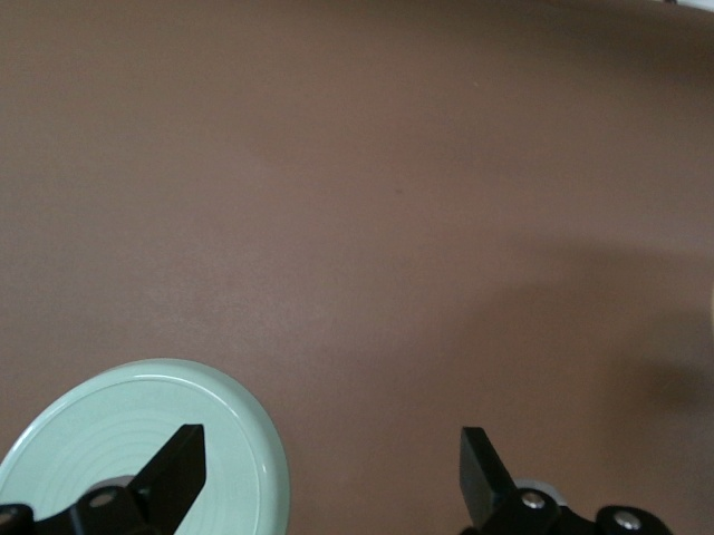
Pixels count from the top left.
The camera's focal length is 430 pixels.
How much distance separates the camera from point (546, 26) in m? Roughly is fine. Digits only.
0.42
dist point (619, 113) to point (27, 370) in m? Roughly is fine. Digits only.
0.52
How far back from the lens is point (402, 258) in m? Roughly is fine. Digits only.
0.34
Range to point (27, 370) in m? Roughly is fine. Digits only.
0.30
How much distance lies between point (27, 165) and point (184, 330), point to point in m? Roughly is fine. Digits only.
0.19
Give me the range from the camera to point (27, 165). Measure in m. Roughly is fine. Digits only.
0.34
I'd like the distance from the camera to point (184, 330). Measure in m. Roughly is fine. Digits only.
0.31
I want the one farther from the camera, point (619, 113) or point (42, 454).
point (619, 113)
